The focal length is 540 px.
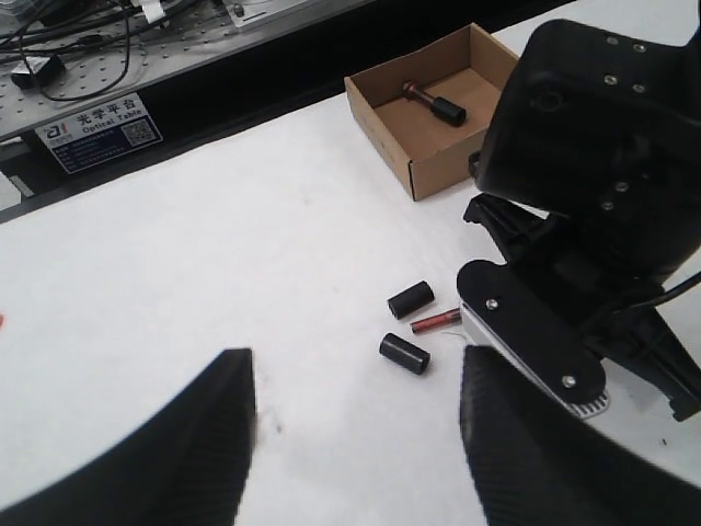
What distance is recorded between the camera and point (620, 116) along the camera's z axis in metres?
0.184

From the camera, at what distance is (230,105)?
0.646 metres

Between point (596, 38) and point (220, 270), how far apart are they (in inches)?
14.26

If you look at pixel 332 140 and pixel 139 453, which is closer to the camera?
pixel 139 453

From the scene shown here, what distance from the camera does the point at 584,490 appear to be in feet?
0.216

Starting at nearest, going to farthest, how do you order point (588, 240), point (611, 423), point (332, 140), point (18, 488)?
point (588, 240) → point (611, 423) → point (18, 488) → point (332, 140)

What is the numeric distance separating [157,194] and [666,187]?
0.479 meters

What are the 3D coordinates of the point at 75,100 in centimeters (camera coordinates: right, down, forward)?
(-30.4, -15.4, 60.1)

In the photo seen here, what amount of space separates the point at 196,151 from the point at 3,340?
10.00 inches

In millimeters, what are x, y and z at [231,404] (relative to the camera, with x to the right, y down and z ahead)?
(-22, 30, 98)

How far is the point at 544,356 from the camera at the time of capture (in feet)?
0.733

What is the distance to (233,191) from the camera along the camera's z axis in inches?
21.22

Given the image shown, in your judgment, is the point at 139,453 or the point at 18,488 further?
the point at 18,488

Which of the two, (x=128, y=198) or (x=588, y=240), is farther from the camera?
(x=128, y=198)

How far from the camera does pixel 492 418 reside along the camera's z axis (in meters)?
0.097

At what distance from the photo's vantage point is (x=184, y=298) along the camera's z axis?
18.34 inches

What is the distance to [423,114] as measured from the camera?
21.83 inches

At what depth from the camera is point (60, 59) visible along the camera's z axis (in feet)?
2.150

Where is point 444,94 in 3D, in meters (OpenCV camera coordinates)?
(0.097, -0.152, 0.567)

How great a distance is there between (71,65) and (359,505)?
58.9cm

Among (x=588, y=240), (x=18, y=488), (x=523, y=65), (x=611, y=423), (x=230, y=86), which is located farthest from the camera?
(x=230, y=86)

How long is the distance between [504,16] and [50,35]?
543 millimetres

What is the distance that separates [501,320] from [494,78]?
15.19 inches
